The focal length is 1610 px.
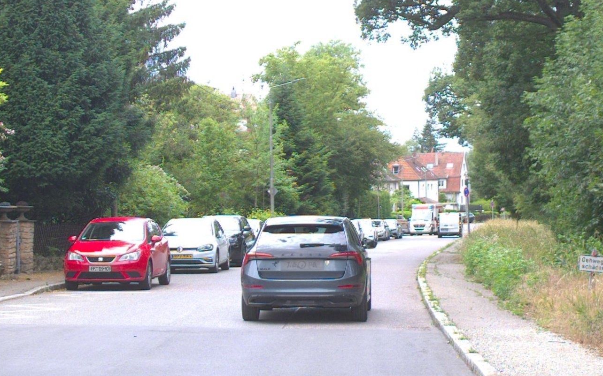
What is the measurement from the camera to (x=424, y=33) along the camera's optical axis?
59.3 meters

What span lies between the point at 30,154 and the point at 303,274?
1510cm

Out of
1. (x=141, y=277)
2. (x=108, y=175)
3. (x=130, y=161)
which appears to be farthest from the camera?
(x=130, y=161)

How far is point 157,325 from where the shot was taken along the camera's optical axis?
21319mm

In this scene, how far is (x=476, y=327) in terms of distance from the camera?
1948 cm

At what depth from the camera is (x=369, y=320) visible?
21.4 metres

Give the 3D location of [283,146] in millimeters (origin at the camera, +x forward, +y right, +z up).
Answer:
(79346, -885, 2017)

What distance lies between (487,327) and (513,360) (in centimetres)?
411

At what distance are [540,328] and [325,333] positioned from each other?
104 inches

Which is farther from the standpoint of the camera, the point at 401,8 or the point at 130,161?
the point at 401,8

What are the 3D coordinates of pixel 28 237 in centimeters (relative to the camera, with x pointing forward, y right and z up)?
(3377, -575, -104)

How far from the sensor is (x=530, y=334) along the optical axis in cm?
1878

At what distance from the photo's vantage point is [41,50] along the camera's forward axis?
34536 millimetres

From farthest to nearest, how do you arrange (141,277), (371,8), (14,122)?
(371,8), (14,122), (141,277)

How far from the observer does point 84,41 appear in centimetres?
3481

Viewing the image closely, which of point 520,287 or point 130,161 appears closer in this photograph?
point 520,287

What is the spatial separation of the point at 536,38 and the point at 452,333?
38148mm

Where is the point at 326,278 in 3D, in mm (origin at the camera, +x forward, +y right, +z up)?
(20990, 327, -1172)

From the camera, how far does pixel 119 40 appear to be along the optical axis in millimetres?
35475

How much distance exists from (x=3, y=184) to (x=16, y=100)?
9.61ft

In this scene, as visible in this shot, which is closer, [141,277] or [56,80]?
[141,277]

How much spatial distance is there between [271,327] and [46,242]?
15.3m

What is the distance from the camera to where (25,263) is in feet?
110
